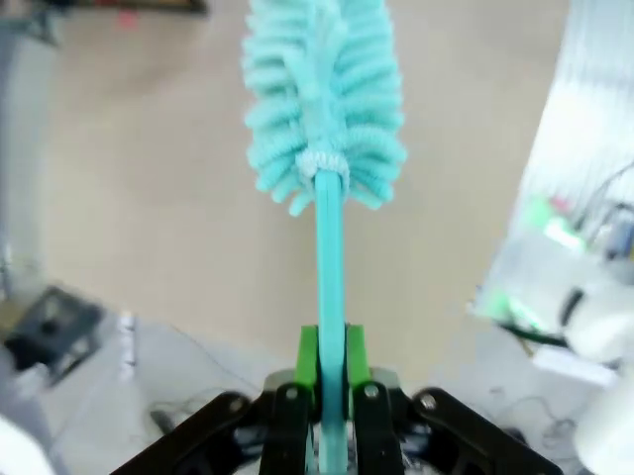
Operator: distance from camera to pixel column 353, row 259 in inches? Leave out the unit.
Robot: 16.3
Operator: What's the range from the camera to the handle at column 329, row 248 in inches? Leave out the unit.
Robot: 5.0
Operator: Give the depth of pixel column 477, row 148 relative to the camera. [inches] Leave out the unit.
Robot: 14.5
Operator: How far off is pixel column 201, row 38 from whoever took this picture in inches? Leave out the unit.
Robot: 13.0
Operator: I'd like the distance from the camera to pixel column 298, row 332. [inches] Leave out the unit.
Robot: 17.7
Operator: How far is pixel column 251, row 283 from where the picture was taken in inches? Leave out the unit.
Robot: 16.8
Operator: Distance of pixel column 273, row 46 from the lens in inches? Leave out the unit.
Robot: 5.1
